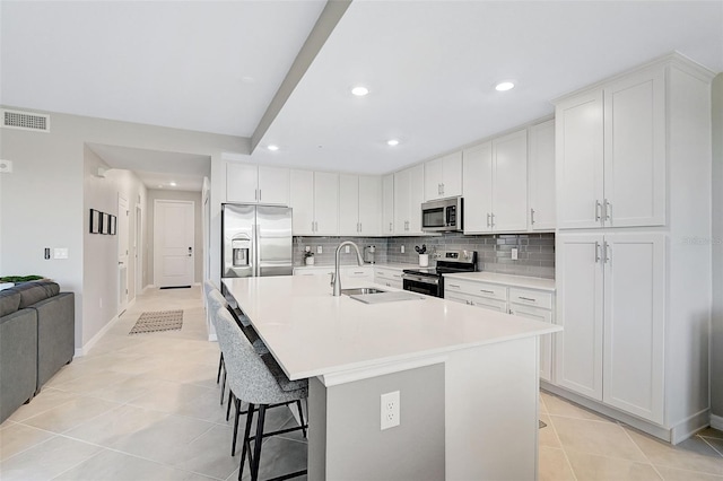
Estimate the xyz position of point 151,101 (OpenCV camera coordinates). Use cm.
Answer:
(-197, -131, 328)

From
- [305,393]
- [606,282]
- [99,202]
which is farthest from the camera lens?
[99,202]

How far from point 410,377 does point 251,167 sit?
4.14 metres

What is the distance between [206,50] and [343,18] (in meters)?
1.21

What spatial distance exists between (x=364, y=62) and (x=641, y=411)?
2.78 meters

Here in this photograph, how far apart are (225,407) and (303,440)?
0.82m

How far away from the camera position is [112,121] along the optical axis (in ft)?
12.5

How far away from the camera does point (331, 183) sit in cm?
533

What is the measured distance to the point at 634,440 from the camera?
2152 mm

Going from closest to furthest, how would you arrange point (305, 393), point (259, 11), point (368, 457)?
point (368, 457)
point (305, 393)
point (259, 11)

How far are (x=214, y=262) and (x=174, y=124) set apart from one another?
5.49ft

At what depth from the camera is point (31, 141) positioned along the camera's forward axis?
354 cm

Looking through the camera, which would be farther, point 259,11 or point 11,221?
point 11,221

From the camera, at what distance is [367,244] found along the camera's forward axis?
594 cm

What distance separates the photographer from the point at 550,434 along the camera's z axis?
7.34 feet

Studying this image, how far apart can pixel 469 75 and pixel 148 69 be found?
2377mm

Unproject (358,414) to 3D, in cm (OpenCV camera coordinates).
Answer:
(-1, 58, 115)

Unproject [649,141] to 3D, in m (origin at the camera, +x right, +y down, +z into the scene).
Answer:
(1.79, -0.62, 2.17)

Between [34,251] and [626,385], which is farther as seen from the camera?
[34,251]

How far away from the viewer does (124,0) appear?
191 centimetres

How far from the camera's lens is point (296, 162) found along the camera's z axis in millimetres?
4711

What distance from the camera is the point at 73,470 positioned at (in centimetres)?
191

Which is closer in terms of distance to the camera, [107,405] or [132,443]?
[132,443]
